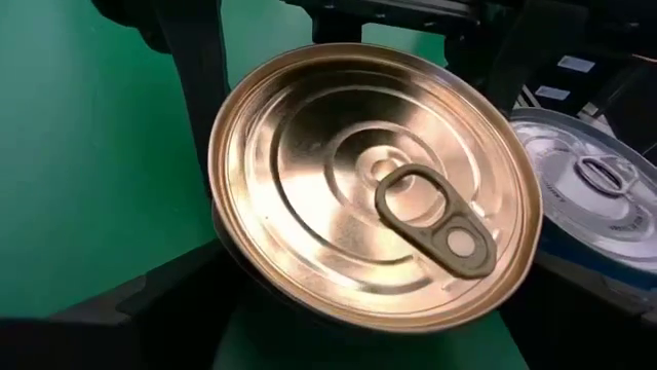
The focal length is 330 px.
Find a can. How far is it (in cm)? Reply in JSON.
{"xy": [375, 185], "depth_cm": 8.1}
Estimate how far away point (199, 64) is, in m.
0.101
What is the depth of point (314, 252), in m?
0.070
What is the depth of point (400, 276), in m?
0.070
